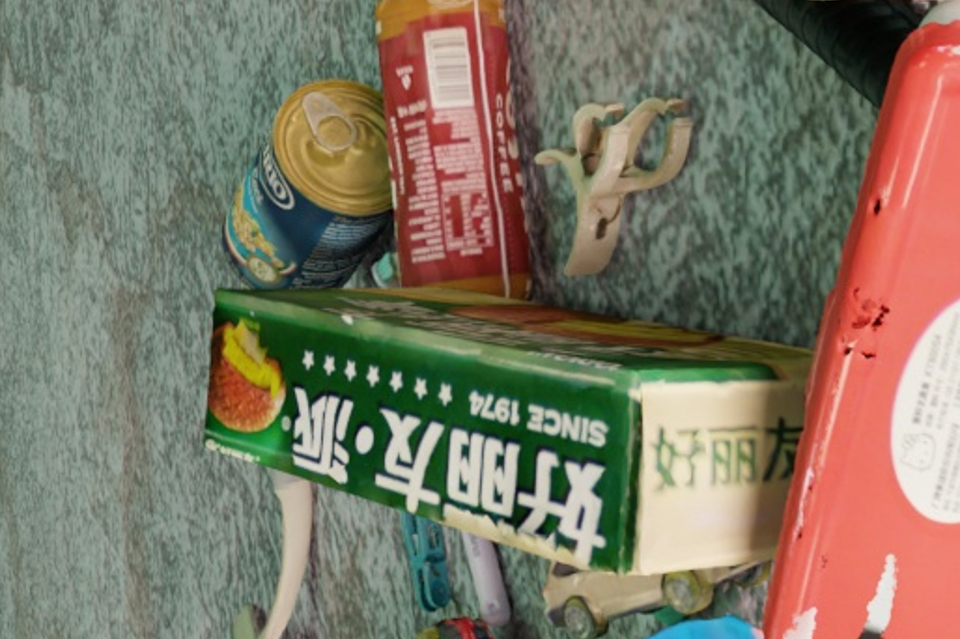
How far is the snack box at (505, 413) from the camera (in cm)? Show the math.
Edge pixels: (208, 378), (790, 474)
Physical size across the line of sight ≈ 20.4 cm
Size in pixels = sqrt((790 - 208)^2 + (474 - 378)^2) = 590 px
Focal length ≈ 1710 px
Depth = focal length * physical size / size in pixels = 1710 * 20.4 / 590 = 59.1 cm
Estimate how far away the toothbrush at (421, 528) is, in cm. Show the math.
Edge pixels: (390, 251), (491, 627)
Physical size across the line of sight ≈ 18.5 cm
Size in pixels = sqrt((491 - 390)^2 + (627 - 251)^2) = 389 px
Depth = focal length * physical size / size in pixels = 1710 * 18.5 / 389 = 81.3 cm
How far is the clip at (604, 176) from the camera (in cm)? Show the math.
Edge pixels: (688, 105), (563, 265)
Physical size across the line of sight ≈ 7.9 cm
Size in pixels = sqrt((688 - 563)^2 + (265 - 105)^2) = 203 px
Depth = focal length * physical size / size in pixels = 1710 * 7.9 / 203 = 66.5 cm
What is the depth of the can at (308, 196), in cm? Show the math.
Edge pixels: (312, 82), (312, 287)
Physical size across the line of sight ≈ 10.4 cm
Size in pixels = 287 - 82 = 205 px
Depth = focal length * physical size / size in pixels = 1710 * 10.4 / 205 = 86.8 cm
